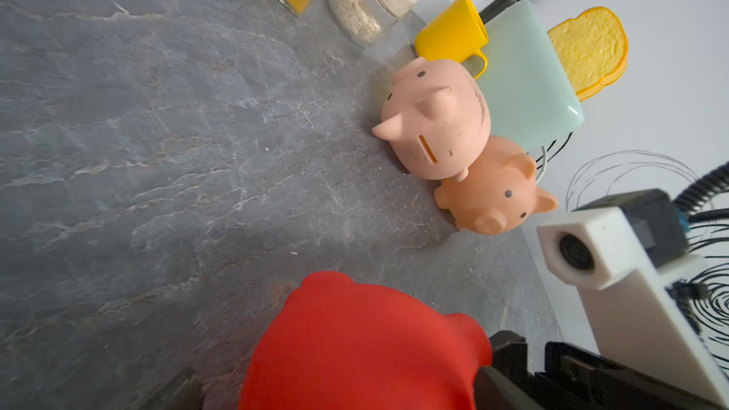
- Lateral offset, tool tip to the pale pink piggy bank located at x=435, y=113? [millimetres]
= 89 right
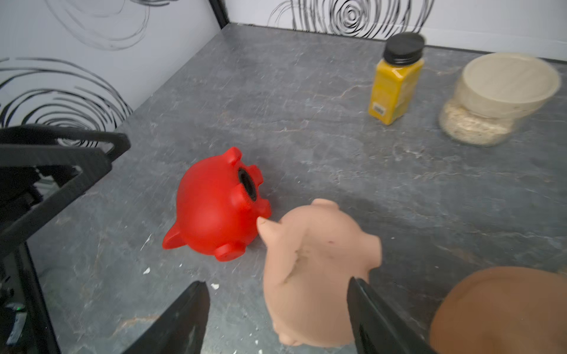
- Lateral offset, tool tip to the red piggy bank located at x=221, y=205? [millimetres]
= 59 left
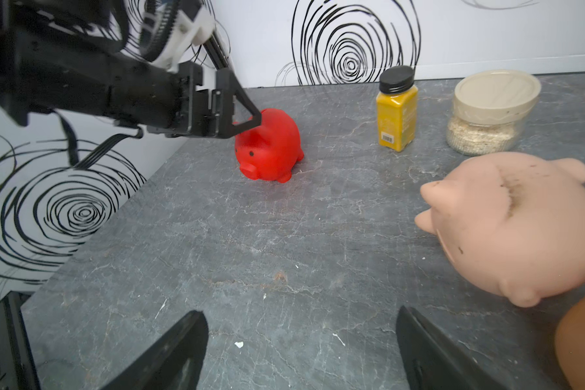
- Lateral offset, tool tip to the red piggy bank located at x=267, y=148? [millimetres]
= 53 left
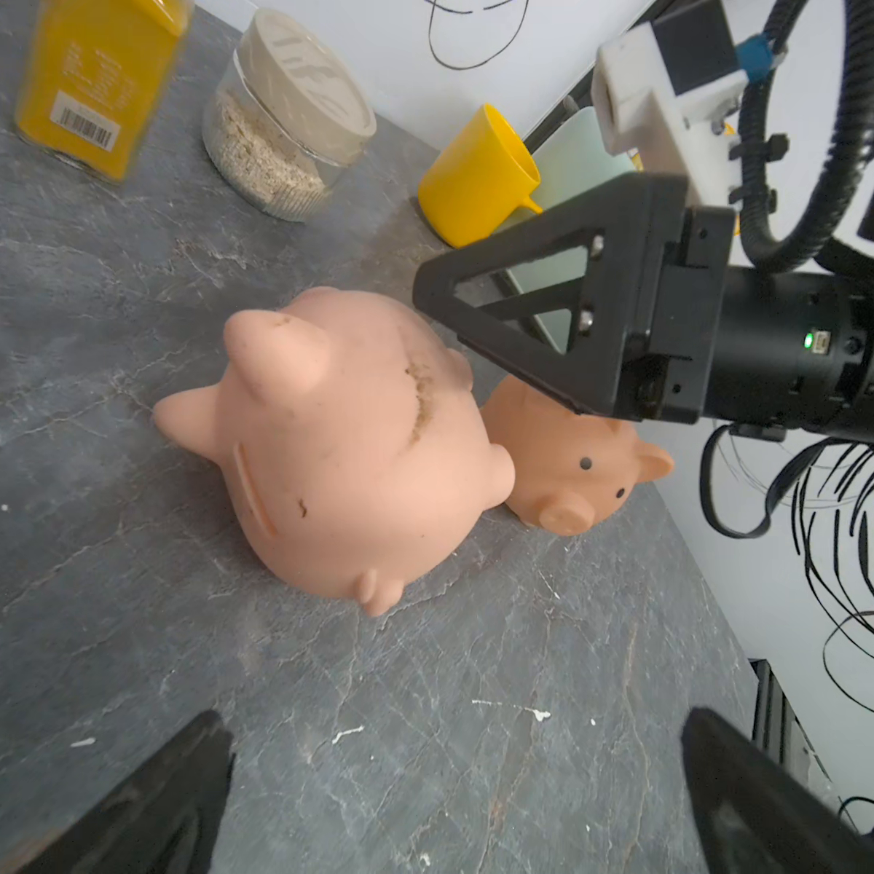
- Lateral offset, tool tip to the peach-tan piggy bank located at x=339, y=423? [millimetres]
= 35 left
